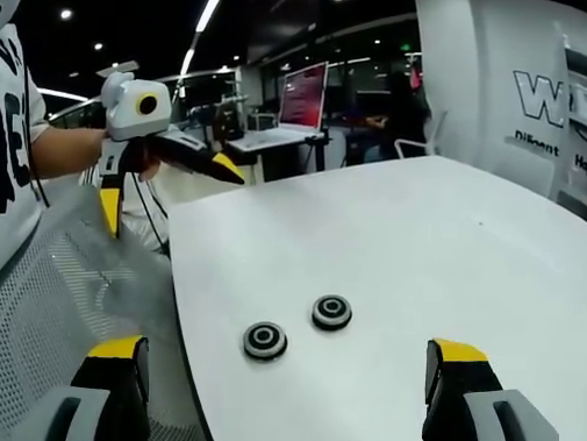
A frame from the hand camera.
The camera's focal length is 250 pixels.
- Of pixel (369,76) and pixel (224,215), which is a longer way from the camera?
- pixel (369,76)
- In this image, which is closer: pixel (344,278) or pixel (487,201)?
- pixel (344,278)
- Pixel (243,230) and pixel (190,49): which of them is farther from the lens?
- pixel (190,49)
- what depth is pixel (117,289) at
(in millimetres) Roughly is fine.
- 211 mm
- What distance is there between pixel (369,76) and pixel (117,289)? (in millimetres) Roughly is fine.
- 3940 mm
